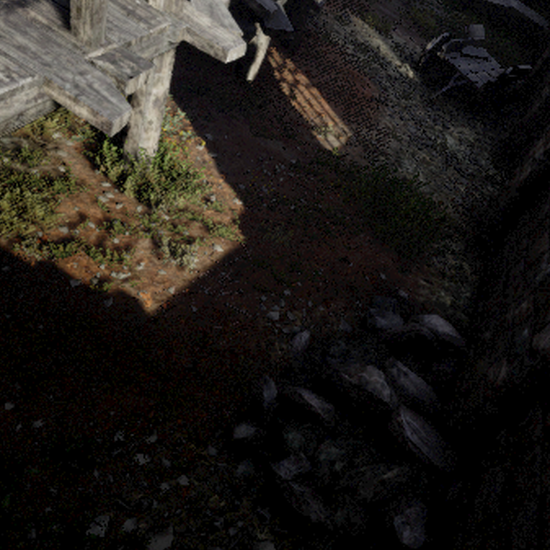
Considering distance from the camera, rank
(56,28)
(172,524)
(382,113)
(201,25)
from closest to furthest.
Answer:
(172,524) < (56,28) < (201,25) < (382,113)

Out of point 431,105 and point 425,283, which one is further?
point 431,105

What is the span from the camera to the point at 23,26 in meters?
4.76

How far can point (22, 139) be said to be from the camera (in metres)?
7.21

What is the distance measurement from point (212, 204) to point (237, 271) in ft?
3.85

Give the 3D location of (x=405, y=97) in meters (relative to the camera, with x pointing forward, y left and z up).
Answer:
(13.11, -3.24, 4.21)

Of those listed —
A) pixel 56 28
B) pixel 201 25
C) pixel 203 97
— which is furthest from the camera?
pixel 203 97

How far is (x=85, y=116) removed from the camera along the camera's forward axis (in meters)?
4.50

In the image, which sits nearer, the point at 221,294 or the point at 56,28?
the point at 56,28

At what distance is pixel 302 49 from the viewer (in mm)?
12844

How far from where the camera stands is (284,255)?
7.25 meters

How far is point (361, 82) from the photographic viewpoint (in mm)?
12884

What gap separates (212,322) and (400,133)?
7.59 m

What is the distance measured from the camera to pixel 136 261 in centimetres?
638

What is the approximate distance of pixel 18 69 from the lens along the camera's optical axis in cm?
437

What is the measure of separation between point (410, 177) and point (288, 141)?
2.61 meters

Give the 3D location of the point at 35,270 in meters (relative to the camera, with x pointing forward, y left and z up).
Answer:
(5.82, 2.42, -0.01)

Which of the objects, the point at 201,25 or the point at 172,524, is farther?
the point at 201,25

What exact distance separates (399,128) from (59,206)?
310 inches

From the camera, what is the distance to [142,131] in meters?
6.89

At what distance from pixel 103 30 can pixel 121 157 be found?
223 cm

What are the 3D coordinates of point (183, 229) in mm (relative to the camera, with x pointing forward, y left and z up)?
(7063, 1120, 528)

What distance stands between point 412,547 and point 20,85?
476 cm
